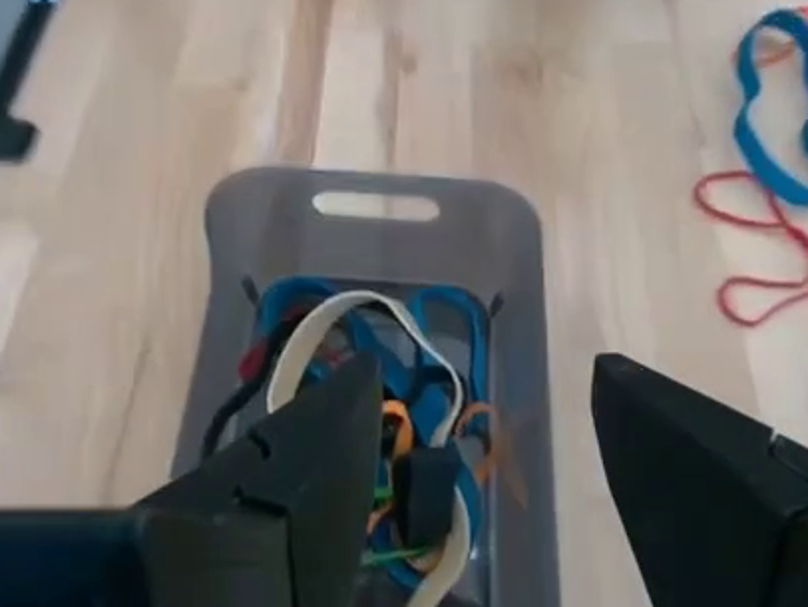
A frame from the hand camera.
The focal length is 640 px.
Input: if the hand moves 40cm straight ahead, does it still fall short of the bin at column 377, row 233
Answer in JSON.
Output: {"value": false}
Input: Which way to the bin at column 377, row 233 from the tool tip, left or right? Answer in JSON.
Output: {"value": "left"}
